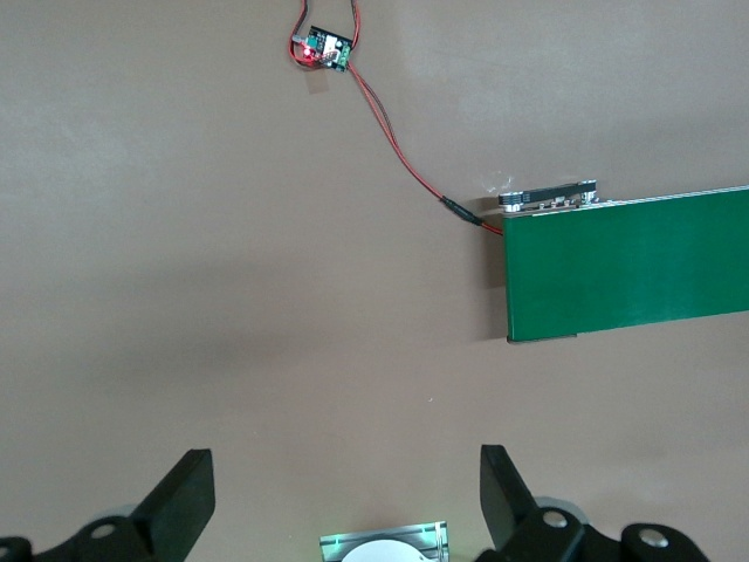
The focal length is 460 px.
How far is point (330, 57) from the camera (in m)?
0.508
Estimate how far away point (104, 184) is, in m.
0.541
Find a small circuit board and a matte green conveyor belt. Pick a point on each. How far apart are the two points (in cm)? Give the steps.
Small circuit board: pixel (325, 47), depth ≈ 50.4 cm
Matte green conveyor belt: pixel (602, 266), depth ≈ 52.1 cm
Gap across the image ≈ 40.0 cm
Depth gap = 52.1 - 50.4 = 1.7 cm
Total distance = √(gap across the image² + depth gap²) = √(40.0² + 1.7²) = 40.0 cm
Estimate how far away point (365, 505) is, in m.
0.678
